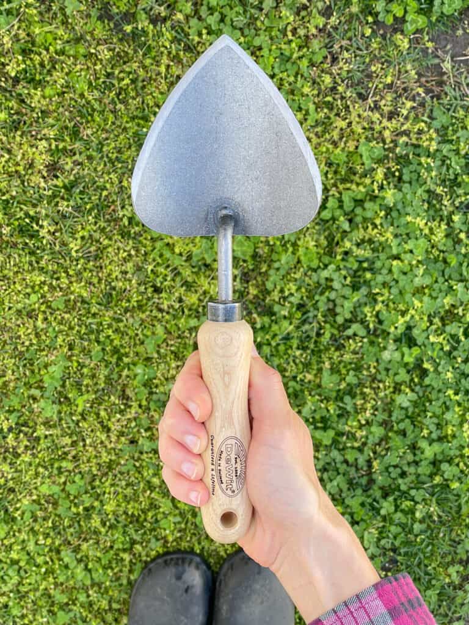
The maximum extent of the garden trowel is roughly 277 mm.
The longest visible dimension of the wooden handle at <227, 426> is 120 mm.
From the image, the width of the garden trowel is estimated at 95 mm.
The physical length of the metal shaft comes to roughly 52 mm.
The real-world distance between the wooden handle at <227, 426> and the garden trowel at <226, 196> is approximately 129 mm.
